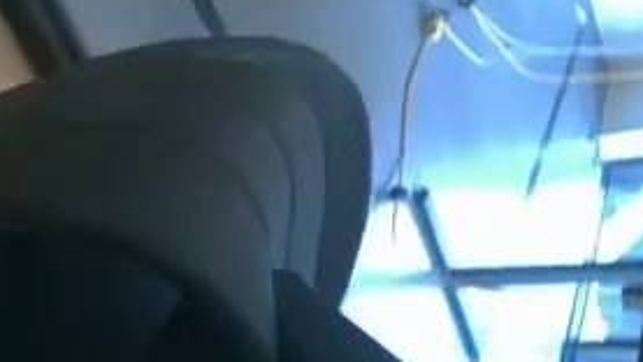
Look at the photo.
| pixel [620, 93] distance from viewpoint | 14.5 ft. |
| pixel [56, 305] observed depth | 0.4 ft. |
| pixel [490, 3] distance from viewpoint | 11.2 ft. |
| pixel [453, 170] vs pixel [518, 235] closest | Pixel [453, 170]. |
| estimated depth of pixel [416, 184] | 9.0 ft. |
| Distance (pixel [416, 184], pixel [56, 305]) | 8.7 ft. |
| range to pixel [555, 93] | 13.7 ft. |
